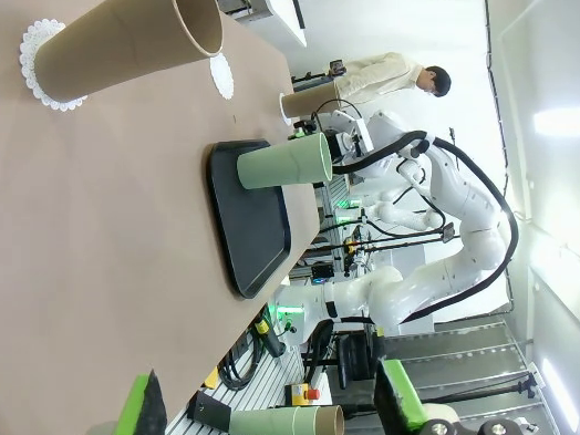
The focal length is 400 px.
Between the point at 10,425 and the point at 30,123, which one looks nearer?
the point at 10,425

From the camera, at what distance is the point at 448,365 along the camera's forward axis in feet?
13.230

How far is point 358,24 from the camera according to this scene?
2851mm

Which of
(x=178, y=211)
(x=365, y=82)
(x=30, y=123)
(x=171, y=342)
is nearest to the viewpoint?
(x=30, y=123)

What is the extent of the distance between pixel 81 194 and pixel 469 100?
329.7cm

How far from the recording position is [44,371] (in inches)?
10.33

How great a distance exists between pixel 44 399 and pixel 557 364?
4.440m

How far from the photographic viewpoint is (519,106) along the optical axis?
3.580 metres

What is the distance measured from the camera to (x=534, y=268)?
376.7cm

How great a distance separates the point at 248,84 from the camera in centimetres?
84.3

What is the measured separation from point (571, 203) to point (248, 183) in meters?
3.394

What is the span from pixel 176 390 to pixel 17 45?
40.5cm

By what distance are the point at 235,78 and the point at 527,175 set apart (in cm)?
393.5

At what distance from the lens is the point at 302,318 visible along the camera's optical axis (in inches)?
45.76

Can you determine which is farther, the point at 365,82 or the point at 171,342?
the point at 365,82

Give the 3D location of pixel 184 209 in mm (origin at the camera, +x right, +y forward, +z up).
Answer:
(-140, 520, 11)

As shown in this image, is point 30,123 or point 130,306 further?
point 130,306

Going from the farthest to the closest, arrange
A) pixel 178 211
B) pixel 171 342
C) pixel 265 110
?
pixel 265 110 > pixel 178 211 > pixel 171 342

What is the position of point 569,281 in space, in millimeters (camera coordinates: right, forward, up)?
(2599, 3053, -560)

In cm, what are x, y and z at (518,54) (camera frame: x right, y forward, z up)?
(228.4, 332.8, 164.3)

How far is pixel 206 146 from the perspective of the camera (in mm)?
609

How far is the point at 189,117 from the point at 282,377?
881 mm

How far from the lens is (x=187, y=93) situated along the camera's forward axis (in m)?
0.566
